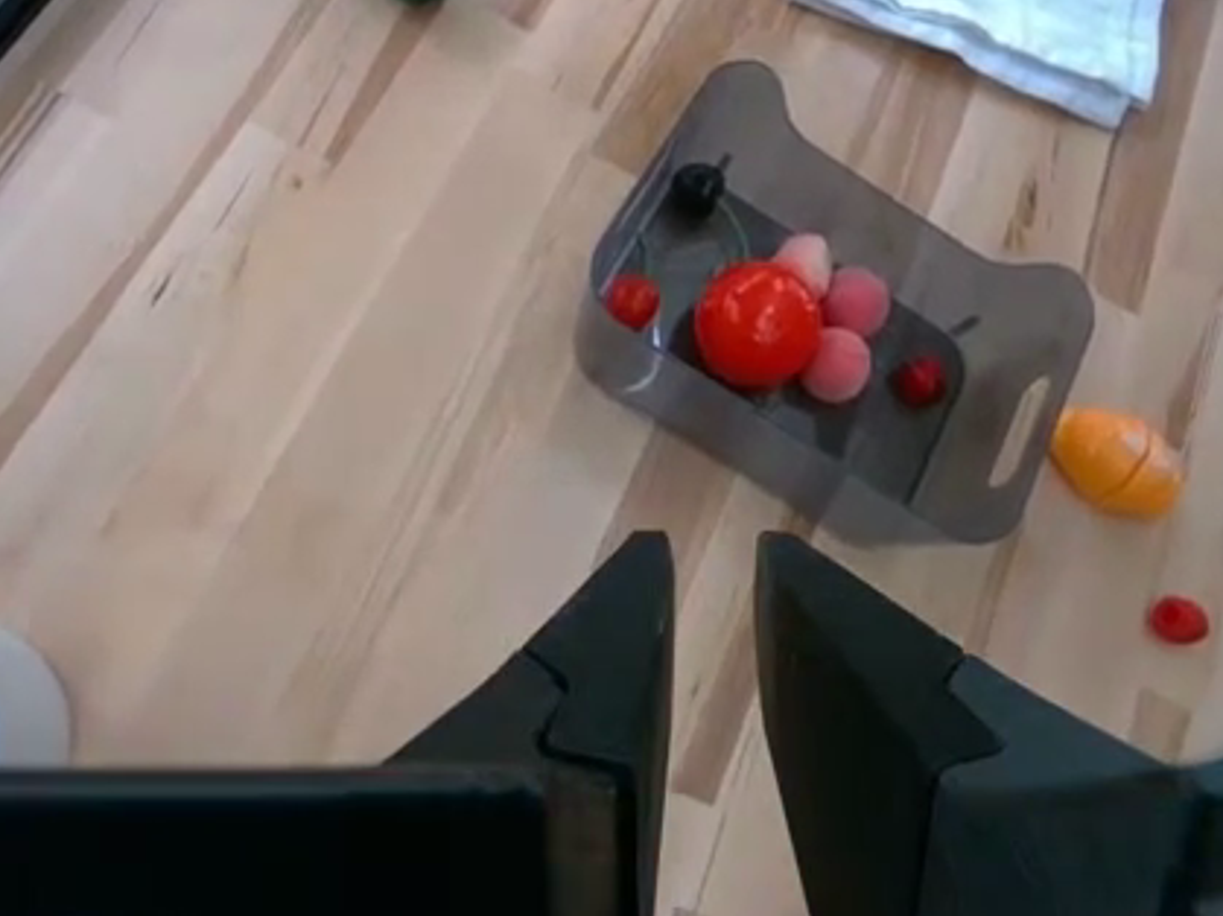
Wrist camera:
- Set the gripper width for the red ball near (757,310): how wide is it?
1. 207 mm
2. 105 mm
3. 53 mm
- 3
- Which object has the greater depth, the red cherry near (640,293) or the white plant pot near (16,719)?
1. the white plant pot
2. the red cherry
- 2
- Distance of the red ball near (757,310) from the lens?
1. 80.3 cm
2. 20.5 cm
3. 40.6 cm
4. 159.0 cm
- 3
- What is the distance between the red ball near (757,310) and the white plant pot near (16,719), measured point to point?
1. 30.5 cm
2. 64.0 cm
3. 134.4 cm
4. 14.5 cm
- 1
